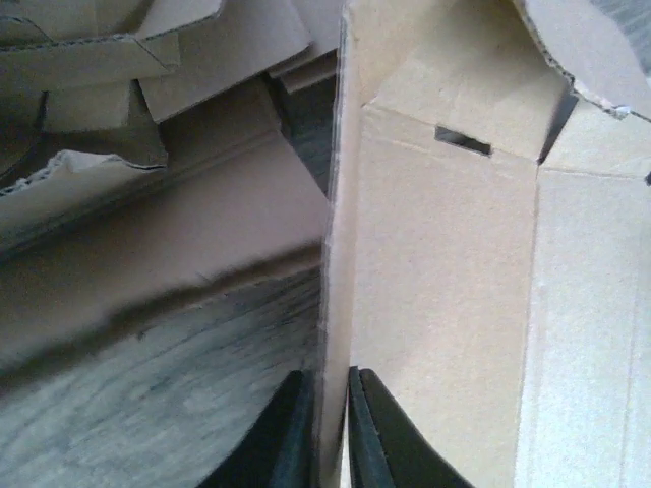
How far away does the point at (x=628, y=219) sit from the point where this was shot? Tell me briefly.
Its depth is about 164mm.
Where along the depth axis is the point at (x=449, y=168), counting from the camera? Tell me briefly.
Approximately 148mm.
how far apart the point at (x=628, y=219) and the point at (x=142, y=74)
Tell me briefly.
My estimate is 189mm.
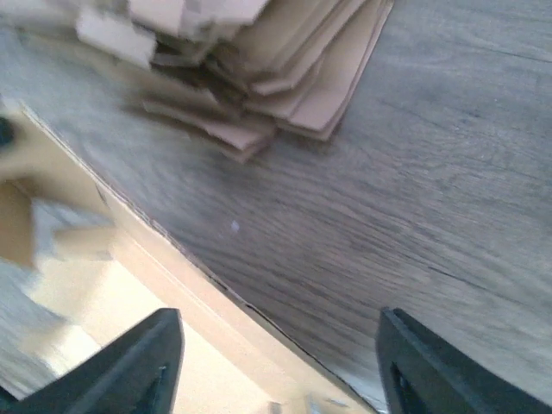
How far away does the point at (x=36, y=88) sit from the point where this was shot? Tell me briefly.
Its depth is about 462mm.
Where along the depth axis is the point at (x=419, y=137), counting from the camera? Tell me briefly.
Approximately 333mm.
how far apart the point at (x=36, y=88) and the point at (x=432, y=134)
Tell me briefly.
My estimate is 512mm.
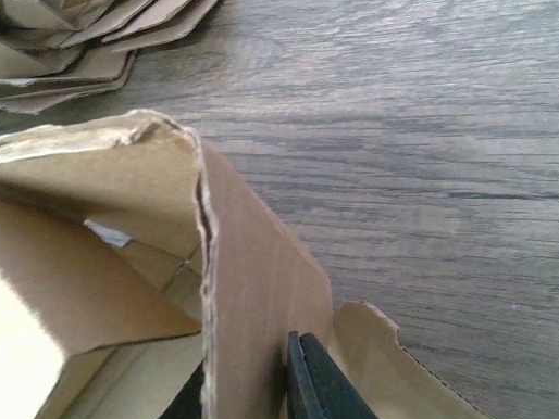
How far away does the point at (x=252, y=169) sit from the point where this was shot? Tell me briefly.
Its depth is about 191mm.
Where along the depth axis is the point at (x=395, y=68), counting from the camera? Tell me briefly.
Approximately 181mm.
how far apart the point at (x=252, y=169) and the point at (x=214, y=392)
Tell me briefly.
My estimate is 137mm.
